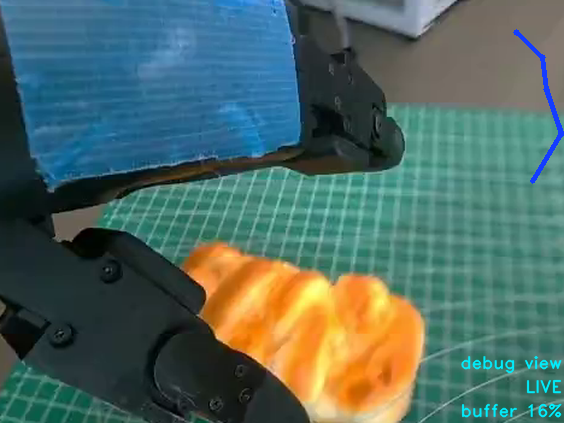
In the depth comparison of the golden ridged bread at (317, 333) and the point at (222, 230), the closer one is the golden ridged bread at (317, 333).
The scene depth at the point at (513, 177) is 26.6cm.
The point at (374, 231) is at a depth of 25.6cm.
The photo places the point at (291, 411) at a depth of 10.7cm.
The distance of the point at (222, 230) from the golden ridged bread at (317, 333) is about 10.7cm.
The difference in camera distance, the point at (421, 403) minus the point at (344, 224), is -6.4cm.
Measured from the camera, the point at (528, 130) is 28.7cm away.
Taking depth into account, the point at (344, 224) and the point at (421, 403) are 10.2cm apart.
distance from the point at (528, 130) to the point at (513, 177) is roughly 4.2cm
